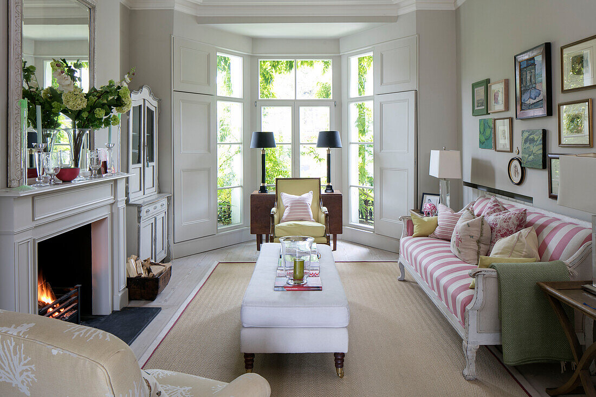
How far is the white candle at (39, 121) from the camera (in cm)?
258.6
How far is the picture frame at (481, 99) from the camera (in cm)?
455.1
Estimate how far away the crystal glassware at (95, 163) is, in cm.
320.9
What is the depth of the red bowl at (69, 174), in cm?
284.4
